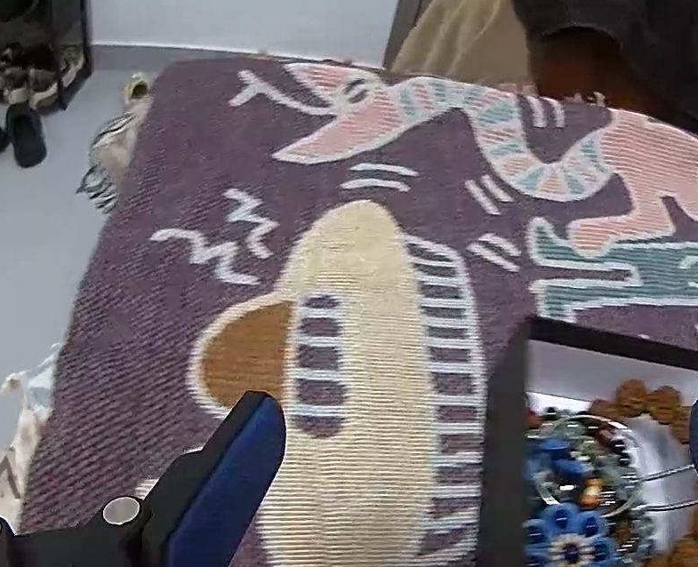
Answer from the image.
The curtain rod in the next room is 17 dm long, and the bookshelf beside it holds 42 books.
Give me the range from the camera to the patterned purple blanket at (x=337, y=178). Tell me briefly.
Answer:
Depth: 34.7 cm.
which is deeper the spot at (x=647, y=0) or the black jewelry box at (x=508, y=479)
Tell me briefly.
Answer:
Probably the spot at (x=647, y=0).
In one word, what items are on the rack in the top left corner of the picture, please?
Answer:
Shoes
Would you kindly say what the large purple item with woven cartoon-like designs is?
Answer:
It is a woven blanket or throw.
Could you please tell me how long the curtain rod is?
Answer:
17 dm
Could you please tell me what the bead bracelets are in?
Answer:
They are in an open box with black sides and a white interior.
